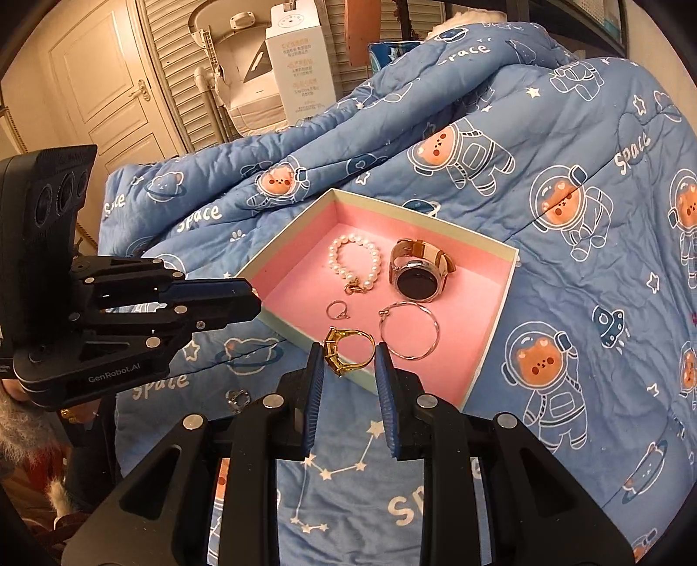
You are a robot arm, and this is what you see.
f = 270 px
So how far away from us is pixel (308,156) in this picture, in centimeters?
29.8cm.
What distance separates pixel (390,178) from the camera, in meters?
0.289m.
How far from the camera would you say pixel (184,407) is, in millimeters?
186mm.
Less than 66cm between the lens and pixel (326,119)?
Yes.
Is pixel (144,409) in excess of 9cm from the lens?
Yes.
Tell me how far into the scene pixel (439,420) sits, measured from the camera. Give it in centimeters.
6.9cm.
